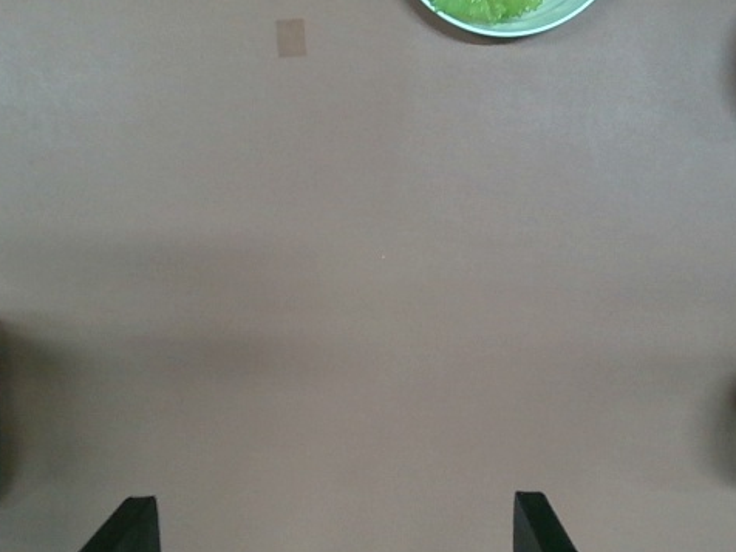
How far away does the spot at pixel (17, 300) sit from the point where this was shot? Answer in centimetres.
Close to 54.8 centimetres.
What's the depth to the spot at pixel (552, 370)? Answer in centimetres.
It's roughly 55.1 centimetres from the lens.
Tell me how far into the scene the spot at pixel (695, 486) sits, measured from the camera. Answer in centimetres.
Approximately 57.1 centimetres.
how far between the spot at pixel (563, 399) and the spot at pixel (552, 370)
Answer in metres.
That's roughly 0.031 metres.
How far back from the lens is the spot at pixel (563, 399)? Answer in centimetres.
Somewhere near 55.7 centimetres.
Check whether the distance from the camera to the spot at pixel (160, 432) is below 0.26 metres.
no
